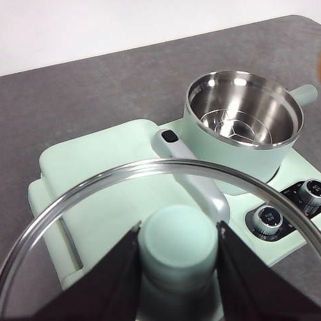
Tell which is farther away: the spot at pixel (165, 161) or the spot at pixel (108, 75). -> The spot at pixel (108, 75).
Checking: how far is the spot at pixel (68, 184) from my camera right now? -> 35.6 centimetres.
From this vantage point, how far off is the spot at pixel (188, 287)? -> 10.4 centimetres.
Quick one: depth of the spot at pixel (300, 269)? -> 39.5 centimetres.
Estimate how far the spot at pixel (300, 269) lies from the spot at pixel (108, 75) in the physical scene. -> 51.3 centimetres.
